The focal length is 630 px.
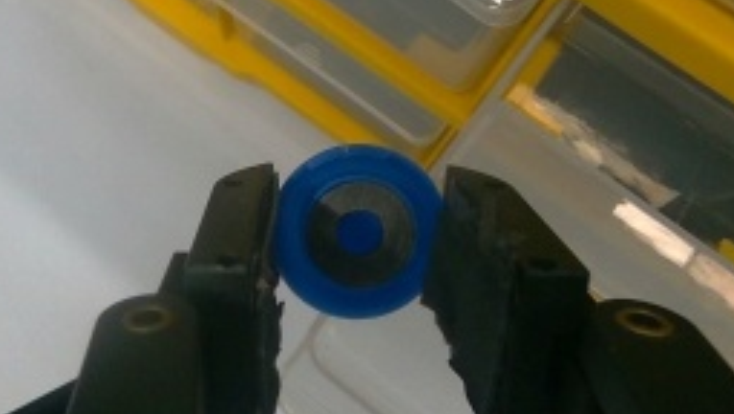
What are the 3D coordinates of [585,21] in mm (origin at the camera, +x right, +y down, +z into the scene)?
(71, -61, 213)

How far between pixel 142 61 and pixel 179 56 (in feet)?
0.07

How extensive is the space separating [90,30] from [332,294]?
300mm

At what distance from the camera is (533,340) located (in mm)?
79

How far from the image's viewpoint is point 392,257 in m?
0.11

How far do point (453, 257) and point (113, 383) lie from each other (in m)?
0.05

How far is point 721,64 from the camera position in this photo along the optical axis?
12.9cm

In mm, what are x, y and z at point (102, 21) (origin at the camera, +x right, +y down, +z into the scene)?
(-151, -106, 338)

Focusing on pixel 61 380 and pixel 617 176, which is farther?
pixel 61 380

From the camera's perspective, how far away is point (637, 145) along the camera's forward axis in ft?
0.72

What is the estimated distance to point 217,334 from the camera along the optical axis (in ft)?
0.25

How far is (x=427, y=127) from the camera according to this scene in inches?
9.17

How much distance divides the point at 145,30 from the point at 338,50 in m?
0.16

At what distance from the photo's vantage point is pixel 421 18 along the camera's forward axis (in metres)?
0.19

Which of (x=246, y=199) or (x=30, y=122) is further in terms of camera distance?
(x=30, y=122)

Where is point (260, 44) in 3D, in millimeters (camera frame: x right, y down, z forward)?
(-53, -81, 304)

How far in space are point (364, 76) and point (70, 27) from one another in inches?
8.03

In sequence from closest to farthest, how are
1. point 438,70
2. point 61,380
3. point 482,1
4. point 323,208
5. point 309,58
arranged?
point 323,208 → point 482,1 → point 438,70 → point 309,58 → point 61,380

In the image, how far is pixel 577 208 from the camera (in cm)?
21.9

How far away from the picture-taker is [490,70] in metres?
0.19

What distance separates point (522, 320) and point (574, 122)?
0.16 metres

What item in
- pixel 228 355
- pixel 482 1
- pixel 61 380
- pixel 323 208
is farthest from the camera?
pixel 61 380

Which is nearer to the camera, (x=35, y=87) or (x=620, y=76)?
(x=620, y=76)
